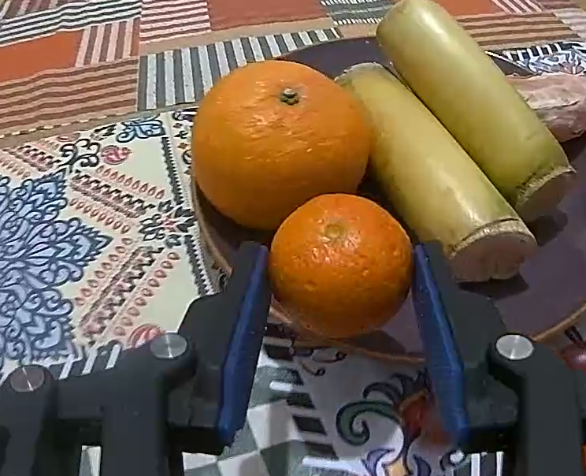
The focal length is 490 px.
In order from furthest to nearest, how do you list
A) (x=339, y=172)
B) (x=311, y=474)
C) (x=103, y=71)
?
(x=103, y=71) > (x=339, y=172) > (x=311, y=474)

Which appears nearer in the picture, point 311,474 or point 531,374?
point 531,374

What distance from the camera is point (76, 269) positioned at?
199mm

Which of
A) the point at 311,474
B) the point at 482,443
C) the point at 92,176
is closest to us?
the point at 482,443

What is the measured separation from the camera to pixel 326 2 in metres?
0.70

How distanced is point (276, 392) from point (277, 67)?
0.12 metres

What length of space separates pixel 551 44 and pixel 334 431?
303mm

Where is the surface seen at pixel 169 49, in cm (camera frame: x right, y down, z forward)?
(-17.8, -25.5, 62.6)

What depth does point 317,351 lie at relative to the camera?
17.5 centimetres

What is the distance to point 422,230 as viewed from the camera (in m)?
0.17

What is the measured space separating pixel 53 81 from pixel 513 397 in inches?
26.67

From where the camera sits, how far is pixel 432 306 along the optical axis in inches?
3.62

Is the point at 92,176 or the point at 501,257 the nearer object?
the point at 501,257

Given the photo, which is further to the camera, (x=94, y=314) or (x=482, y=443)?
(x=94, y=314)

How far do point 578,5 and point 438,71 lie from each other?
2.643ft

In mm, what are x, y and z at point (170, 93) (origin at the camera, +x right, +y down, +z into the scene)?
(-154, -172, 564)

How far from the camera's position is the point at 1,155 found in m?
0.24

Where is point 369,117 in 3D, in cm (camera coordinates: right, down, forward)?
(3.1, -4.9, 19.0)

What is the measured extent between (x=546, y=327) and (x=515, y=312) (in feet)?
0.05

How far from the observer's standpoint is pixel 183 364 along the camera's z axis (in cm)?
7.9

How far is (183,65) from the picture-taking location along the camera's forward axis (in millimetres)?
600

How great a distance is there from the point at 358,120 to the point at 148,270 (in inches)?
4.17

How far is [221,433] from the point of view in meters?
0.07
